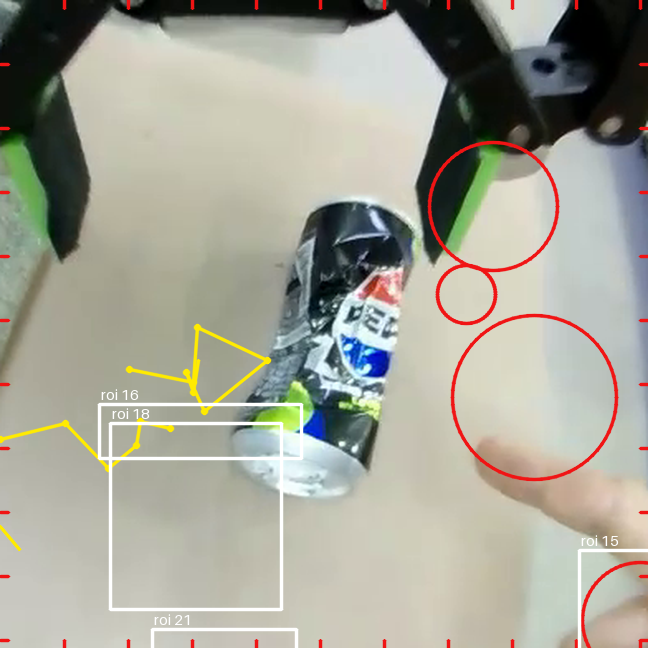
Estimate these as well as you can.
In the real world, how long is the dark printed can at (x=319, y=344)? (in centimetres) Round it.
12 centimeters

